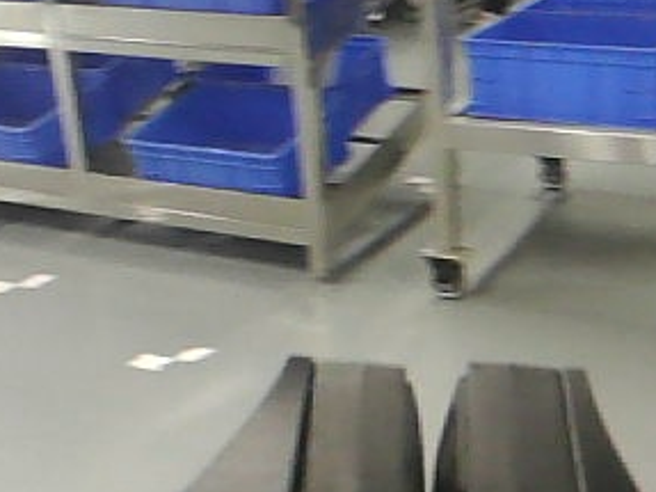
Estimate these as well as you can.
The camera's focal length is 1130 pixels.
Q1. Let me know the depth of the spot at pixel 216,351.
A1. 2.11 meters

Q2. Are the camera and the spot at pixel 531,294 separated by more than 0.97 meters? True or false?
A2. true

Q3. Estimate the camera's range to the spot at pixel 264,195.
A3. 2.34 meters

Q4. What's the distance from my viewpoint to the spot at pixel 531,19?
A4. 2.38 meters

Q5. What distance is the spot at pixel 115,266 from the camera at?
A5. 2.48 meters

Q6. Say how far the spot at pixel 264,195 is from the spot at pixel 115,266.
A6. 0.38 meters

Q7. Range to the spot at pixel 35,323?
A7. 2.27 meters

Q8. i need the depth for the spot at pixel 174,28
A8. 2.28 meters

